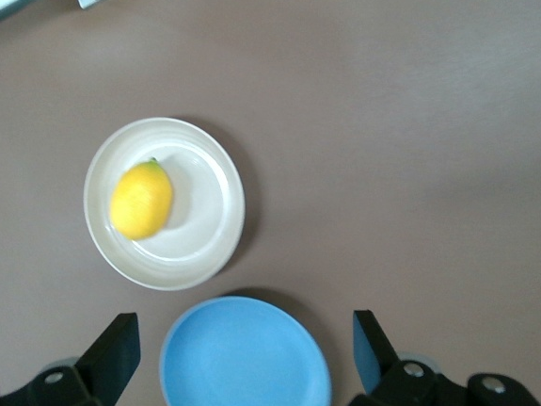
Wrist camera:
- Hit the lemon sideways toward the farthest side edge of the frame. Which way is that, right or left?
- right
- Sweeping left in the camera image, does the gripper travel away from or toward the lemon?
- toward
